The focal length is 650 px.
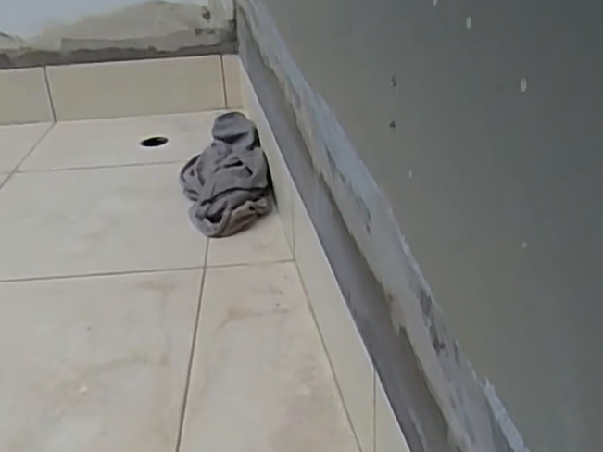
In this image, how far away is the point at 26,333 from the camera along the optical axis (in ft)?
2.591

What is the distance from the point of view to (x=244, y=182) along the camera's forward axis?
1032 mm

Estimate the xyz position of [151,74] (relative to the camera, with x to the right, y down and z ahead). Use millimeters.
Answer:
(-333, -336, 1445)

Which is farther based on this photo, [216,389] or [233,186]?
[233,186]

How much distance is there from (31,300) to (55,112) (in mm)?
735

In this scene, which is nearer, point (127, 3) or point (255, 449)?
point (255, 449)

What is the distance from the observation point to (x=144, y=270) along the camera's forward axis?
0.907 metres

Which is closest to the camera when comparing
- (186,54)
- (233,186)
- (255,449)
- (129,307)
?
(255,449)

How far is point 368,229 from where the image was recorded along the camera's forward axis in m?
0.473

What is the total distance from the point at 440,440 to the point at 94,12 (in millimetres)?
1220

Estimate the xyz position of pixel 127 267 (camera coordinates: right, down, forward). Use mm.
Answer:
(-245, 58, 920)

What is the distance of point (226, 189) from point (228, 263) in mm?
162

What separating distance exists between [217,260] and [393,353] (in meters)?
0.503

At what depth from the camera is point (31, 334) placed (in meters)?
0.787

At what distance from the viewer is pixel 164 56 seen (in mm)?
1426

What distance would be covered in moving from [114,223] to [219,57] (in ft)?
1.818

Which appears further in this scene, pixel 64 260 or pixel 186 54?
pixel 186 54

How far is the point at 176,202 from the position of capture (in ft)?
3.522

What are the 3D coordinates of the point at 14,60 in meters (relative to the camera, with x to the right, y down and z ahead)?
(-0.621, -0.358, 1.409)

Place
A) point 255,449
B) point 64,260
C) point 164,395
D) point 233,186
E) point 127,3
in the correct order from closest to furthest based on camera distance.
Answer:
point 255,449, point 164,395, point 64,260, point 233,186, point 127,3

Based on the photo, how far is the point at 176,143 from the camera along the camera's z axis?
133.4cm

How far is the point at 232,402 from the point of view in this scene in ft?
2.205

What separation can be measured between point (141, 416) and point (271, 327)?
191 millimetres
